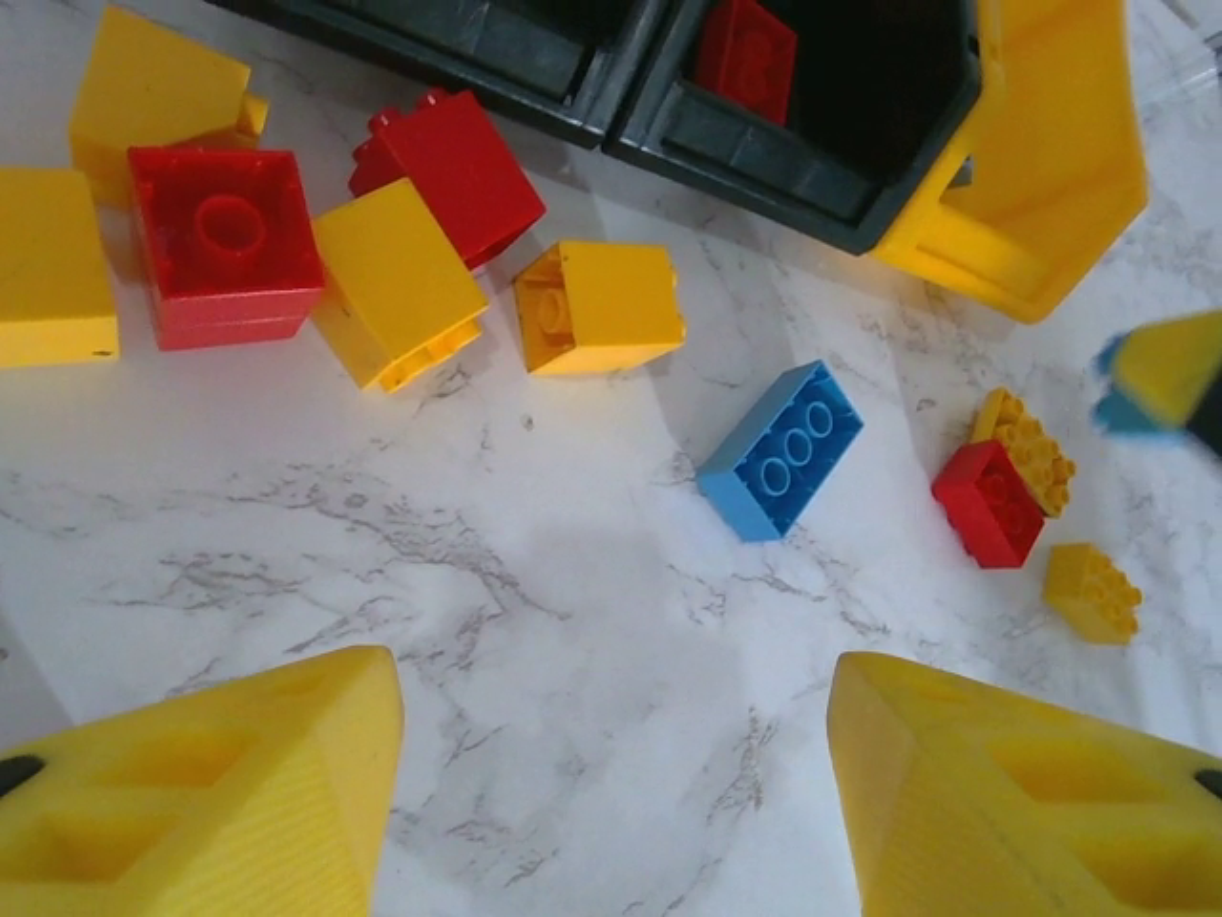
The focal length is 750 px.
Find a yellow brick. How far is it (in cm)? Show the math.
Position in the image: (401, 306)
Edge pixels: (336, 209), (434, 364)
Apparent size = √((434 - 336)² + (364 - 209)²) = 183 px
True size ≈ 4.3 cm
Distance from the camera = focal length · true size / apparent size = 750 · 4.3 / 183 = 17.6 cm
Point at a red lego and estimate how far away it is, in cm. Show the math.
Position in the image: (990, 507)
Edge pixels: (957, 453), (1023, 562)
Apparent size = √((1023 - 957)² + (562 - 453)²) = 127 px
True size ≈ 5.5 cm
Distance from the camera = focal length · true size / apparent size = 750 · 5.5 / 127 = 32.5 cm
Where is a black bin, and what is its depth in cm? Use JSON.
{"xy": [888, 67], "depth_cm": 27.9}
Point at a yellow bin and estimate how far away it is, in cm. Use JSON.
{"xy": [1051, 134], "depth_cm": 34.5}
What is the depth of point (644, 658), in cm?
24.1
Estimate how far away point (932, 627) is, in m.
0.32
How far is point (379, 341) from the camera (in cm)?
17.9
